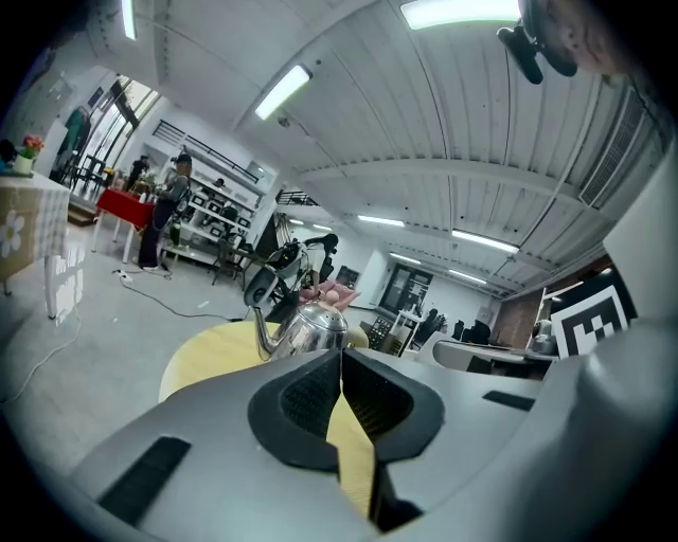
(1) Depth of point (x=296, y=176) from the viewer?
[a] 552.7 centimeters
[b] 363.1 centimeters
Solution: [b] 363.1 centimeters
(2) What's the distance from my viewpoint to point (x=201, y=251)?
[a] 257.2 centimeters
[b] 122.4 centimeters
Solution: [a] 257.2 centimeters
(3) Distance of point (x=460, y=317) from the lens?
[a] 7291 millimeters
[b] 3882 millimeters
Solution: [b] 3882 millimeters
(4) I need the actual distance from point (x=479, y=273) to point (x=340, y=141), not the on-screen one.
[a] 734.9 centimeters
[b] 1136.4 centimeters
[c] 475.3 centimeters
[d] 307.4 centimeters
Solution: [c] 475.3 centimeters
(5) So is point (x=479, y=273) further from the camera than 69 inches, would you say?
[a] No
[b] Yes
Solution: [b] Yes
